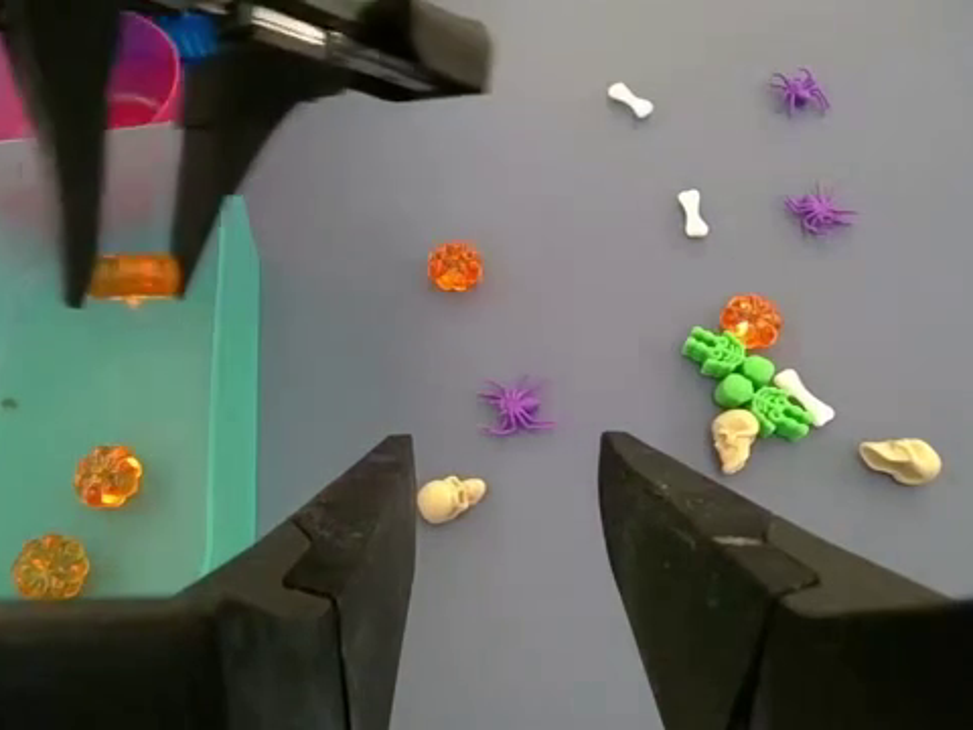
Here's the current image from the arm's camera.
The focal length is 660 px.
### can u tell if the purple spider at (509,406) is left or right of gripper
Right.

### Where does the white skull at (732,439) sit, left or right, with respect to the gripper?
Right.

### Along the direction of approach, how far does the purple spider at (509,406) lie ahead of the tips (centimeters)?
About 13.9 cm.

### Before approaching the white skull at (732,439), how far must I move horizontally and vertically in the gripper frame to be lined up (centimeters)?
Right by 9.5 cm; down by 5.5 cm.

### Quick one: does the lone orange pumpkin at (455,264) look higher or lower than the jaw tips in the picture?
Higher.

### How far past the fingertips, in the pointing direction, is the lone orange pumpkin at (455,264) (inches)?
About 7.5 in.

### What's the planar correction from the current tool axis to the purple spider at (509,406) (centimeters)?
Right by 1.5 cm; down by 5.1 cm.

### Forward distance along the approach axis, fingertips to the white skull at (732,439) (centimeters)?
About 11.9 cm.

